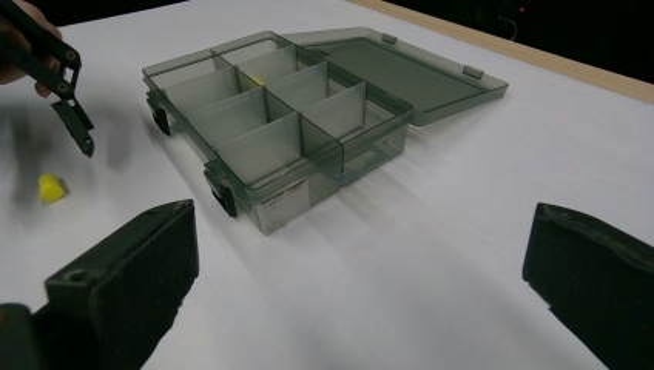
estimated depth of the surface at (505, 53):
15.2 inches
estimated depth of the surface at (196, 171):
10.0 inches
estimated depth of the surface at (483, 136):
10.8 inches
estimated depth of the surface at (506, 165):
9.8 inches
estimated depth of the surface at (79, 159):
10.7 inches
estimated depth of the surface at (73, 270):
2.2 inches
